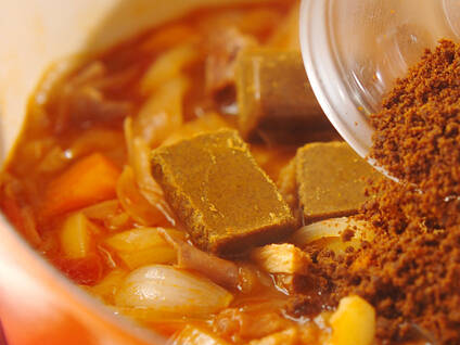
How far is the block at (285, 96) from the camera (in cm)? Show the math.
Edge pixels: (239, 127), (333, 127)
Real size ~ 2.8 cm
Size in pixels = 333 - 239 = 94 px
Focal length ~ 2350 px
Distance from the camera = focal length * real size / size in pixels = 2350 * 2.8 / 94 = 70.0 cm
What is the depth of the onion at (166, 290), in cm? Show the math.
Edge pixels: (120, 285), (233, 299)
Real size ~ 3.1 cm
Size in pixels = sqrt((233 - 120)**2 + (299 - 285)**2) = 114 px
Distance from the camera = focal length * real size / size in pixels = 2350 * 3.1 / 114 = 63.9 cm
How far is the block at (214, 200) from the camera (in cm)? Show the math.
Edge pixels: (186, 138), (252, 248)
Real size ~ 3.6 cm
Size in pixels = sqrt((252 - 186)**2 + (248 - 138)**2) = 128 px
Distance from the camera = focal length * real size / size in pixels = 2350 * 3.6 / 128 = 66.1 cm
